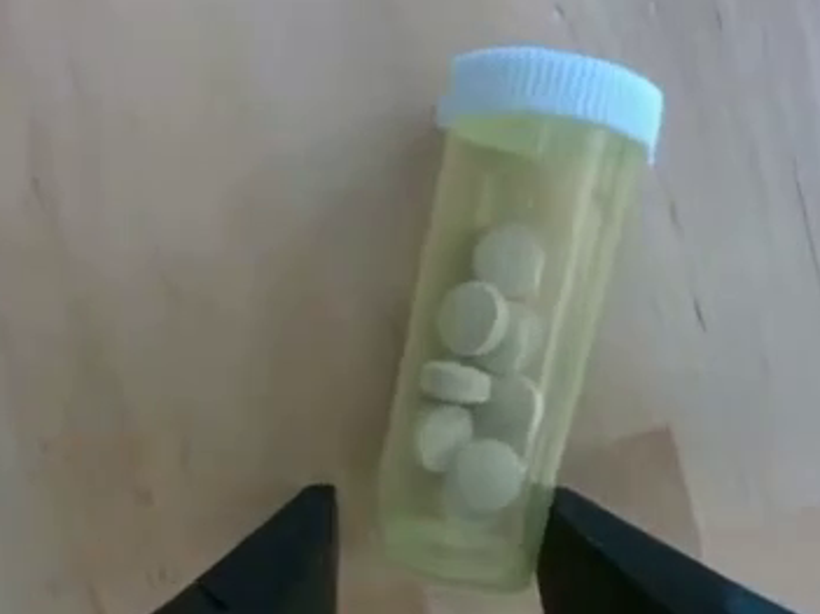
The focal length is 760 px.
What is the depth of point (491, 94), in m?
0.087
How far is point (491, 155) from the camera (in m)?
0.090
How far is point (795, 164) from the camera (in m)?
0.106
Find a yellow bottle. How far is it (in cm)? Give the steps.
Position in the image: (501, 335)
Opposite edges: (427, 573), (566, 52)
Span in pixels = √((566 - 427)² + (573 - 52)²) = 539 px
Actual span ≈ 6.4 cm
Depth = focal length · actual span / span in pixels = 760 · 6.4 / 539 = 9.0 cm
